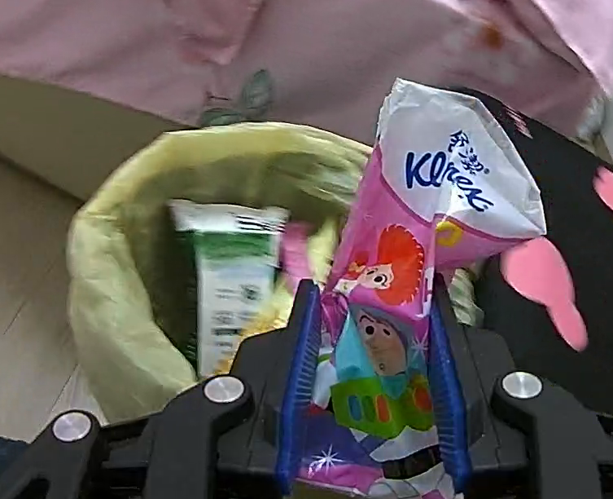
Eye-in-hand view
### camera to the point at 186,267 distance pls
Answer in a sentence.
The point at 186,267 lies at roughly 0.340 meters from the camera.

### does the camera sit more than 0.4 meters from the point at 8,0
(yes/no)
Yes.

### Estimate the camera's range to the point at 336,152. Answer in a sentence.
Along the camera's viewing axis, the point at 336,152 is 0.346 meters out.

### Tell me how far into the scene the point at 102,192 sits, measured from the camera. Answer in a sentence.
The point at 102,192 sits 0.247 meters from the camera.

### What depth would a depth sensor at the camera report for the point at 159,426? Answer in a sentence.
The range from the camera to the point at 159,426 is 0.075 meters.

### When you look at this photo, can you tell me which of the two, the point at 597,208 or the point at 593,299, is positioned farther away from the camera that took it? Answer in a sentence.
For the point at 597,208 versus the point at 593,299, the deeper object is the point at 597,208.

